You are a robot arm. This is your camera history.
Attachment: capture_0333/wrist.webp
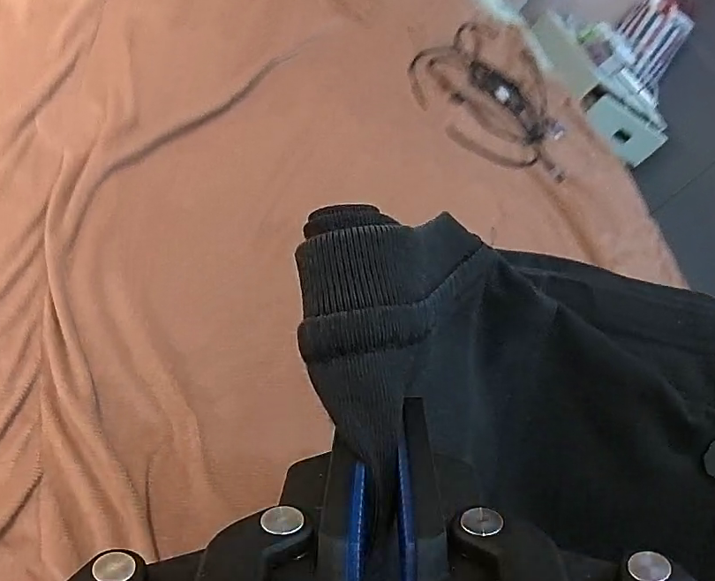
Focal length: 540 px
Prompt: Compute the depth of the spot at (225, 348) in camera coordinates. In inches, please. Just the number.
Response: 12.0

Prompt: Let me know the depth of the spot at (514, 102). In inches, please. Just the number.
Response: 27.8

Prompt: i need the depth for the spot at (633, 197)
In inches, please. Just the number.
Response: 32.0

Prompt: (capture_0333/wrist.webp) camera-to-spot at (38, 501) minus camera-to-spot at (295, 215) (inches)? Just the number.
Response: -7.4

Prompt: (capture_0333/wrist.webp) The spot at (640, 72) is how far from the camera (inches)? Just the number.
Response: 54.1

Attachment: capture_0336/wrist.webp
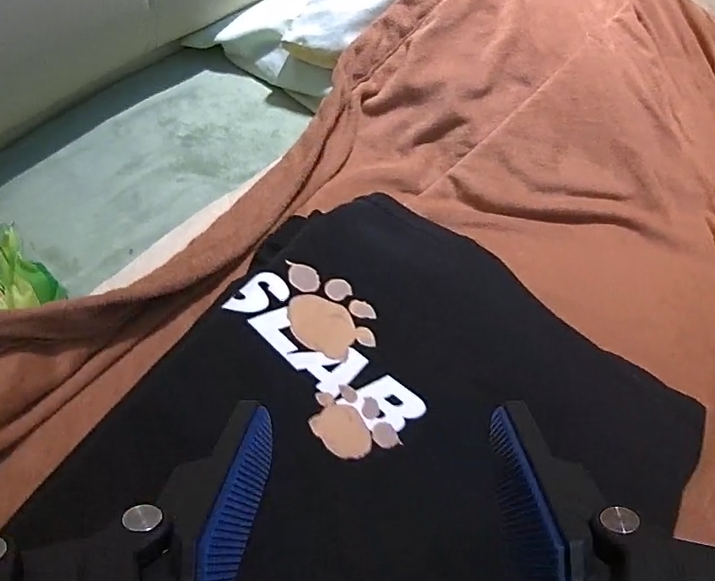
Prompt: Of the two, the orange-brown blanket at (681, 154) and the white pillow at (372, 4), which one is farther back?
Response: orange-brown blanket

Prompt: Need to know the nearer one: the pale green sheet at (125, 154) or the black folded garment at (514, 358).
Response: black folded garment

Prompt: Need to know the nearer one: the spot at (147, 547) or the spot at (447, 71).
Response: spot at (147, 547)

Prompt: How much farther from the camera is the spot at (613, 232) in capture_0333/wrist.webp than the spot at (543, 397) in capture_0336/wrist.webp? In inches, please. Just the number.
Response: 15.7

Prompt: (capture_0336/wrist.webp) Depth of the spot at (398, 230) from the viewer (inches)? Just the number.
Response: 13.6

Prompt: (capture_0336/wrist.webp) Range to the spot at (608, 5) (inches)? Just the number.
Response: 20.2

